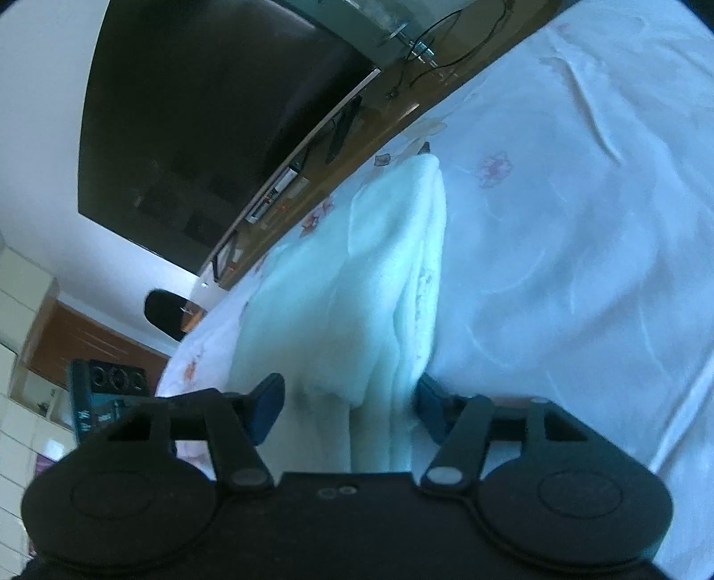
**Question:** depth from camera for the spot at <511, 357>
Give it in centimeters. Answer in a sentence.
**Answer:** From the viewpoint of this photo, the spot at <511, 357> is 11.6cm away.

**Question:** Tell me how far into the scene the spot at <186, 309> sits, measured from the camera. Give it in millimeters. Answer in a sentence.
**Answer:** The spot at <186, 309> appears at a camera distance of 1760mm.

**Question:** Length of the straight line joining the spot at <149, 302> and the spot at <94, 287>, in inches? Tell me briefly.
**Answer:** Straight-line distance, the spot at <149, 302> to the spot at <94, 287>: 28.4in.

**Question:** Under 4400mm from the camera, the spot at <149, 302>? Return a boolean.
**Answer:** True

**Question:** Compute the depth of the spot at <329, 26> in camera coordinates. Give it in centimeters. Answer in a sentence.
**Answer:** Looking through the camera, the spot at <329, 26> is about 50.8cm away.

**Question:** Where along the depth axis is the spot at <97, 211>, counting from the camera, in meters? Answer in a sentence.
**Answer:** From the lens, the spot at <97, 211> is about 1.051m away.

